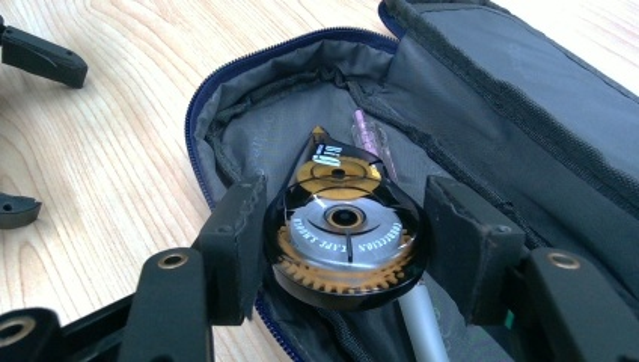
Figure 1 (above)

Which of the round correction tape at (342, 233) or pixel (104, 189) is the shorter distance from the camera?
round correction tape at (342, 233)
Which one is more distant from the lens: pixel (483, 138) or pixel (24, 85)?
pixel (24, 85)
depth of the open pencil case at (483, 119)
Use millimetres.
144
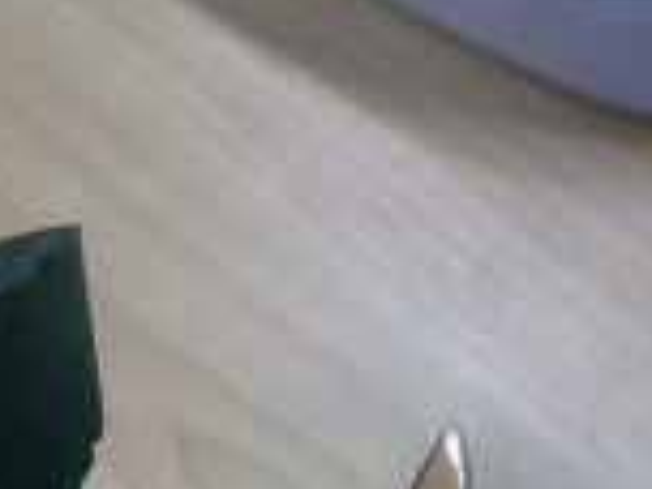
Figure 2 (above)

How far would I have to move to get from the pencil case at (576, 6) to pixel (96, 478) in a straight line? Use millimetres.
119
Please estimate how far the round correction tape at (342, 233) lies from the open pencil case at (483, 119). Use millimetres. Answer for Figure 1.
96
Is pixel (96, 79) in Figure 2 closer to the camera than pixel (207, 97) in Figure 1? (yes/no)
No.
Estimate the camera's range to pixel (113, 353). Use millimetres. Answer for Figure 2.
184
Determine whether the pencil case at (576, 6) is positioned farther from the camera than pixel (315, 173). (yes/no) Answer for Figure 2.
No.
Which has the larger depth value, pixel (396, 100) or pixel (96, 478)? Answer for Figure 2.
pixel (396, 100)
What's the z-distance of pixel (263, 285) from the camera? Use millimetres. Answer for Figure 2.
185
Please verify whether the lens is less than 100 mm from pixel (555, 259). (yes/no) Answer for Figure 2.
No.
